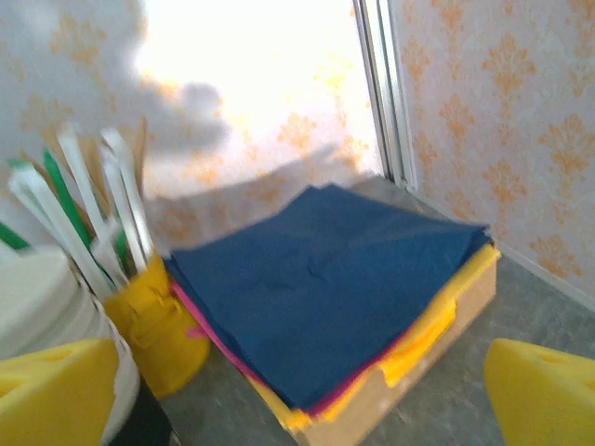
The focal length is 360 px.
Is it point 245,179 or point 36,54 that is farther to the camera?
point 245,179

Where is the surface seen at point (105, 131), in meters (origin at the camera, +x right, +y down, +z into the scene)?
(-0.242, -0.109, 0.446)

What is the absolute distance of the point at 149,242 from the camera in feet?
0.972

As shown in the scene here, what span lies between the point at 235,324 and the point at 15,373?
0.199 m

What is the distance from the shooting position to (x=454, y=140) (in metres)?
0.446

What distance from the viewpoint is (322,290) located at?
286 millimetres

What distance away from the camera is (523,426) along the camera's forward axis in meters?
0.079

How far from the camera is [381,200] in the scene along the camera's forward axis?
51.8 cm

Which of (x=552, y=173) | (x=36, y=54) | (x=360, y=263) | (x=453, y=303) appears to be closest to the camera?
(x=453, y=303)

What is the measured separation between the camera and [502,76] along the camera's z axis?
1.111ft

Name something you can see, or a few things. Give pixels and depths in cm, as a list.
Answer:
- low cardboard tray (379, 399): 24.1 cm

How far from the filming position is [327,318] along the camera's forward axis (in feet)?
0.844

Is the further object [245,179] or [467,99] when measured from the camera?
[245,179]

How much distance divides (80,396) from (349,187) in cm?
53.5

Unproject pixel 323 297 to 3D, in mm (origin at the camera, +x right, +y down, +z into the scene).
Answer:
(17, 59, 278)

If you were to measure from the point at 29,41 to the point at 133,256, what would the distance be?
29.4 cm

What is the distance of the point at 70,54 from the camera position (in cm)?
40.3

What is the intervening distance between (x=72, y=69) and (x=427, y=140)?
449mm
